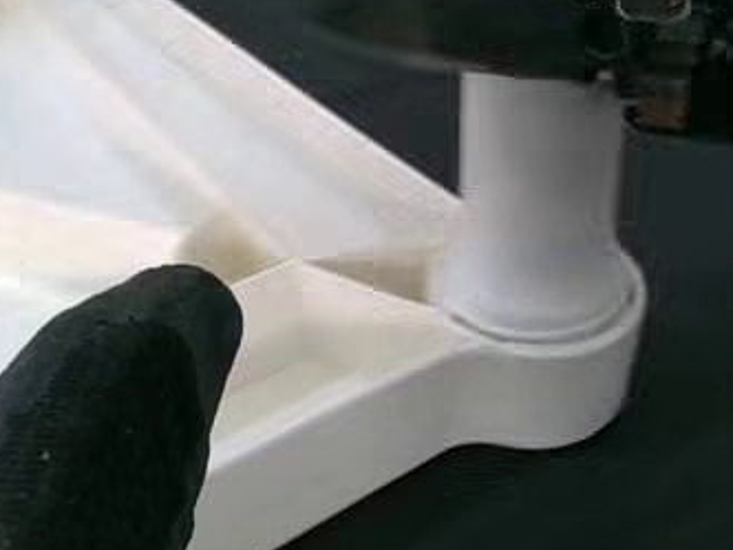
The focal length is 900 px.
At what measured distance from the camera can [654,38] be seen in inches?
5.24

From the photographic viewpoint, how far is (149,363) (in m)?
0.081

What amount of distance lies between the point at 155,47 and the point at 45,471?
311 mm

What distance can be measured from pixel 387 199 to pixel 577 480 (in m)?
0.096

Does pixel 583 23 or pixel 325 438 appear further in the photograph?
pixel 325 438

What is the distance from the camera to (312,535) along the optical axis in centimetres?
20.7

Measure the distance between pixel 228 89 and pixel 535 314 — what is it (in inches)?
6.63

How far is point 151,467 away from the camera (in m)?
0.081

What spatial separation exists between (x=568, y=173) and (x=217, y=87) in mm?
180

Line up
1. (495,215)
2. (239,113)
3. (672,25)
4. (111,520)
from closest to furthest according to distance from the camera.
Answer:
1. (111,520)
2. (672,25)
3. (495,215)
4. (239,113)

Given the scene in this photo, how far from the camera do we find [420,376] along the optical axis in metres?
0.202

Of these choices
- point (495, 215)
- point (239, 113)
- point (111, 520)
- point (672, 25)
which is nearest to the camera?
point (111, 520)

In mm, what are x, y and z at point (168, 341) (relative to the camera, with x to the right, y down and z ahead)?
(-18, 6, 84)

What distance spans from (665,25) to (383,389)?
0.333 ft

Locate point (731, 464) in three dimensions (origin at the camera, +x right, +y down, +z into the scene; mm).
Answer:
(88, 46, 214)

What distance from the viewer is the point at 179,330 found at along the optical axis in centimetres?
8.6

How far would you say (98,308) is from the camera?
88mm

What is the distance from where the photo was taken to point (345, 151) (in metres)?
0.271

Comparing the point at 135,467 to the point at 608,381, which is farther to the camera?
the point at 608,381

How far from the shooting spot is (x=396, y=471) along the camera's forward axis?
0.697ft

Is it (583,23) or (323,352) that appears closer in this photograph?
(583,23)

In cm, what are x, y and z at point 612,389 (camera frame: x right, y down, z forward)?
(5.9, 2.7, 21.2)

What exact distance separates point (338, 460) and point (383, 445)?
11mm
